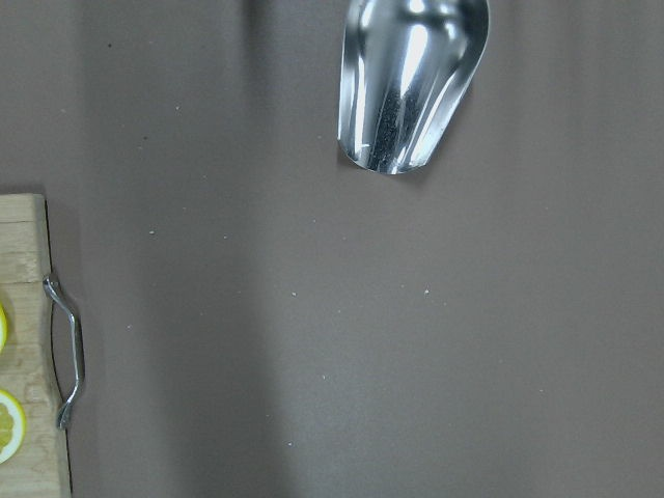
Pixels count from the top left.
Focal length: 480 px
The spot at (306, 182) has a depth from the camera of 369 millimeters.
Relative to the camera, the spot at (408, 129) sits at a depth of 347 millimeters.
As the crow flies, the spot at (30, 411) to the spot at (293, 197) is 254 millimeters.
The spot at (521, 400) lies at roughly 382 millimeters from the camera.
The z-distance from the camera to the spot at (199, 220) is 369 millimeters.
